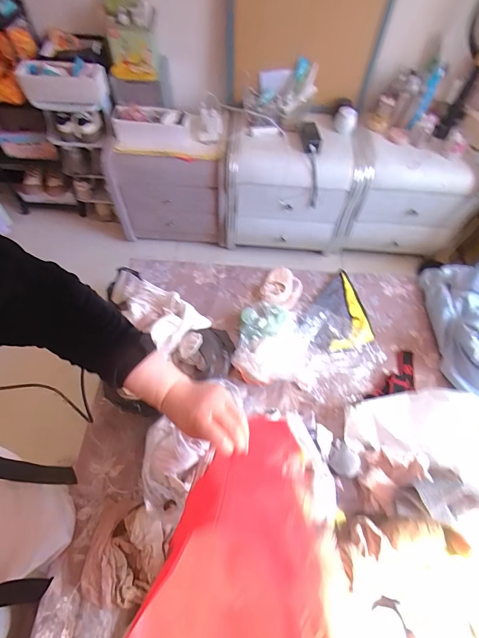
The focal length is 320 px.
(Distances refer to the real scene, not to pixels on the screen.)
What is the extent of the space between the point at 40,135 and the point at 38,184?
0.256 m

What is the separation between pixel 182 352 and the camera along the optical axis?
685 millimetres

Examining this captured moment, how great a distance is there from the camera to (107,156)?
4.047 feet

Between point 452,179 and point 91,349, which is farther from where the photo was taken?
point 452,179

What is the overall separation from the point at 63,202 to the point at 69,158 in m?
0.278

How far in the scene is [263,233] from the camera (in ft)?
4.721

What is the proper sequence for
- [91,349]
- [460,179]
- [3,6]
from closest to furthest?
1. [91,349]
2. [3,6]
3. [460,179]

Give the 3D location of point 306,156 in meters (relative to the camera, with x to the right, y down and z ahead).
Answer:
(0.245, -0.596, 1.189)

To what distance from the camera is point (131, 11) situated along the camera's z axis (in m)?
1.054

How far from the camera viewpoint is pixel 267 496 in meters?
0.416

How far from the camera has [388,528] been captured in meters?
0.632

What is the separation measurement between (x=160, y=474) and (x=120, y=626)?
29.4 centimetres

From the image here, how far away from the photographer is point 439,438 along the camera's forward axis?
30.46 inches

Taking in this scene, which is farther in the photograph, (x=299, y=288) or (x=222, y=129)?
(x=222, y=129)

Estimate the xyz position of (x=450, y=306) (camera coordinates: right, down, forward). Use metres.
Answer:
(0.609, -0.036, 0.940)

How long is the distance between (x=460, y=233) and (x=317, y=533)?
1.505 m

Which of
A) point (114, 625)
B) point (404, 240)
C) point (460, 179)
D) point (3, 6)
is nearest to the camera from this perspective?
point (114, 625)

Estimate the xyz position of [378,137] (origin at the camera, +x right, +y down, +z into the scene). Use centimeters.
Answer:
(54.2, -70.5, 126.3)

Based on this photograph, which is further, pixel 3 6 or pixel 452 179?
pixel 452 179

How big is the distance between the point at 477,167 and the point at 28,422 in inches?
70.61

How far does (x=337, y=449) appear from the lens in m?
0.743

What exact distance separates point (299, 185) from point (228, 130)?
374 mm

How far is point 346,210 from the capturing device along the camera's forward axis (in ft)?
4.337
